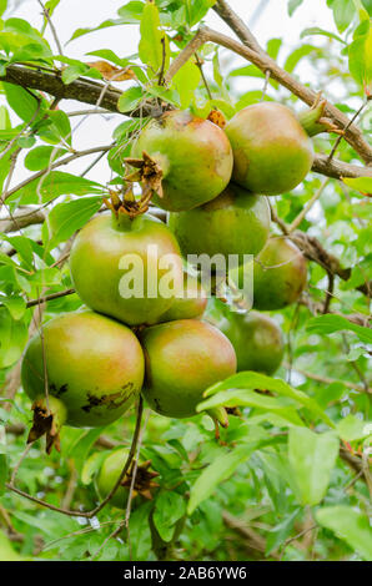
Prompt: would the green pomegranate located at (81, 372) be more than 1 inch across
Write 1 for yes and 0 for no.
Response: 1

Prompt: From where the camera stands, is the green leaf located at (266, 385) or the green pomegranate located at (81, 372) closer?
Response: The green leaf.

